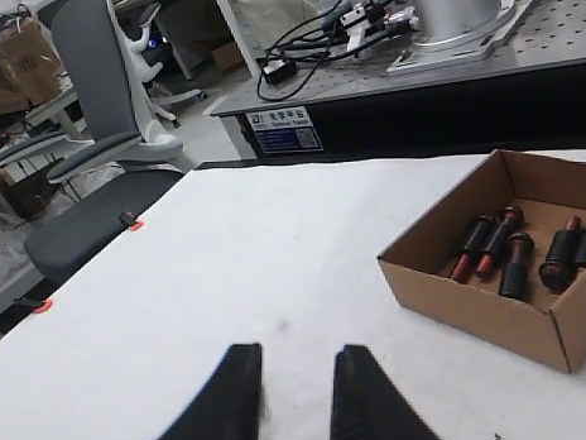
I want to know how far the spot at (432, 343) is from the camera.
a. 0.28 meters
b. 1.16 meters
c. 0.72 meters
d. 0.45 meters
d
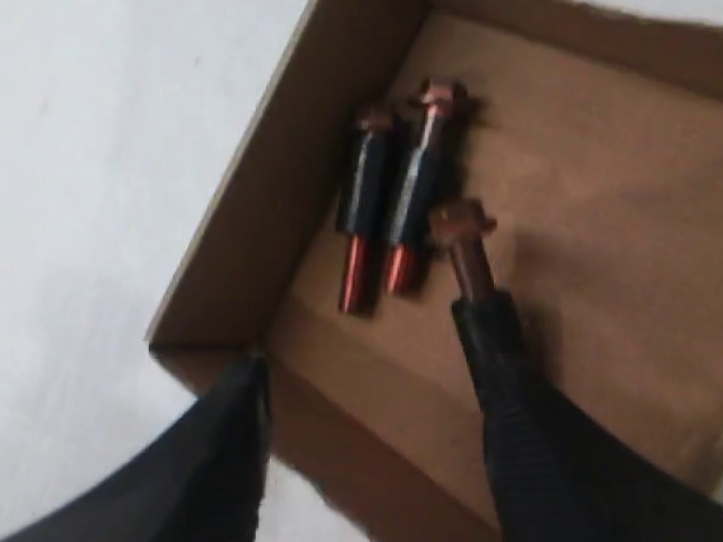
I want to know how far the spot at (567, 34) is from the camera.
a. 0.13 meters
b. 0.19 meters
b
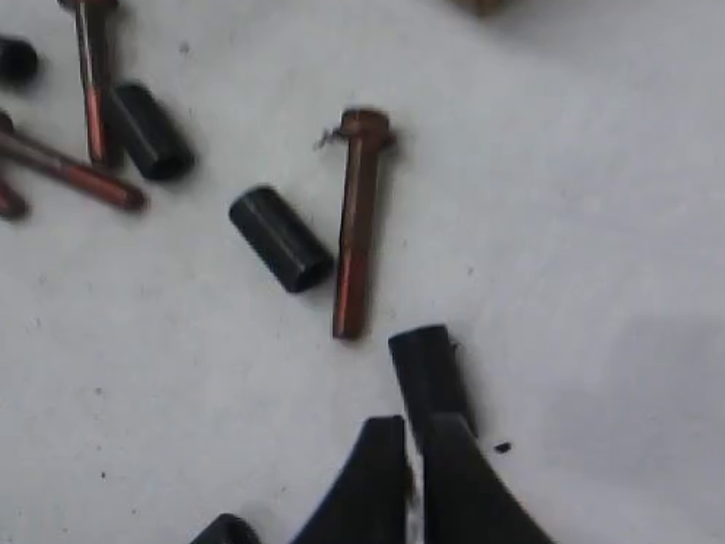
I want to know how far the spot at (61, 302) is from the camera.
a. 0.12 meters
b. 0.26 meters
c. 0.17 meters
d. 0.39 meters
b
